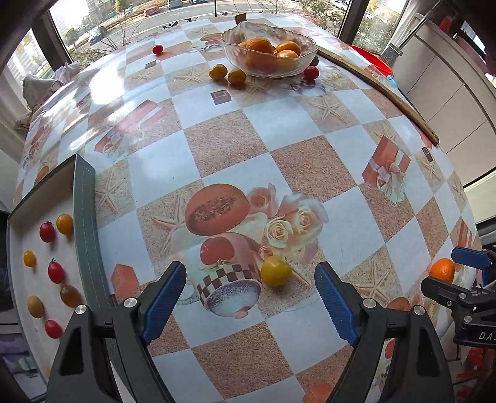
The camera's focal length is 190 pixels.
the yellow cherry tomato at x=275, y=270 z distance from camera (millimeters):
126
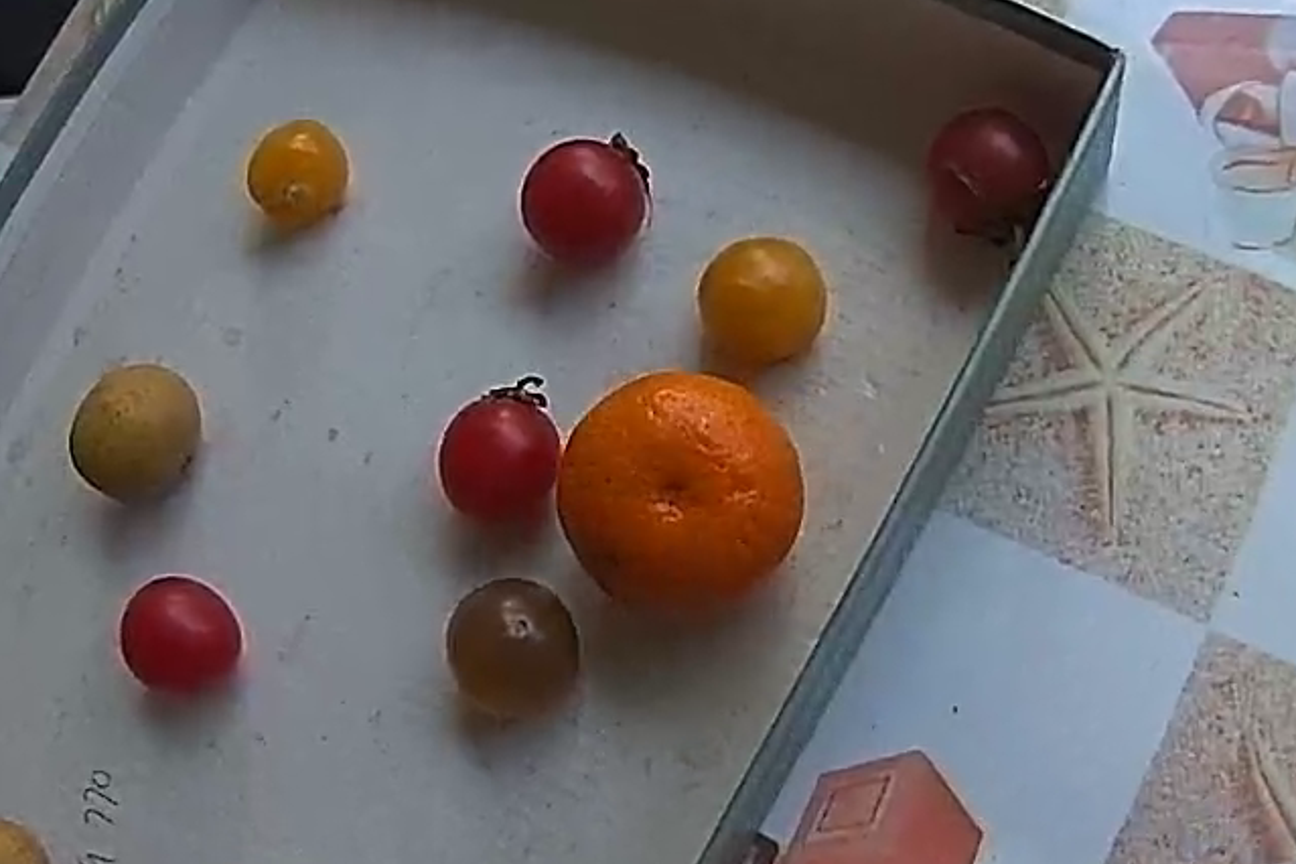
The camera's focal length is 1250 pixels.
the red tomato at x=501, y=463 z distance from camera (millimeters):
210
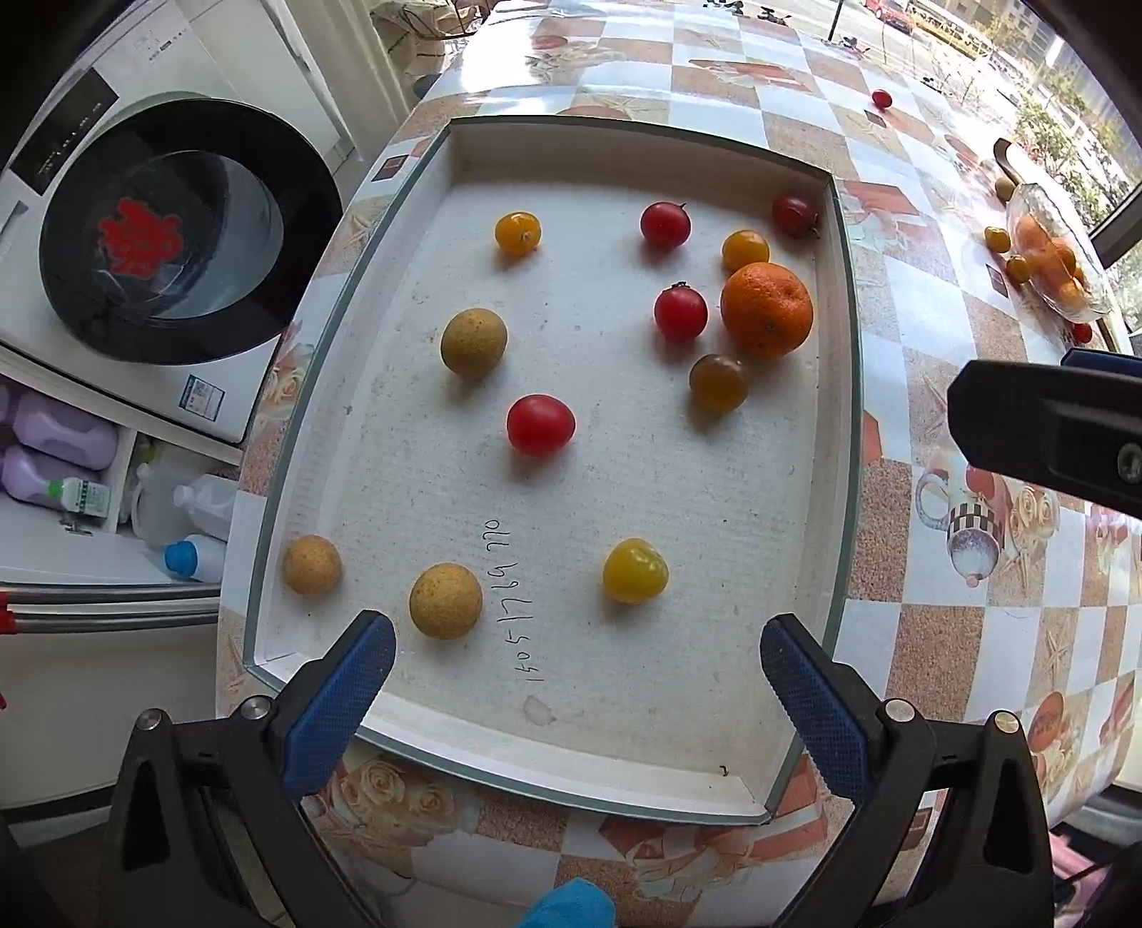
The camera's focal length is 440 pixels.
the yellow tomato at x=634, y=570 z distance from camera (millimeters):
144
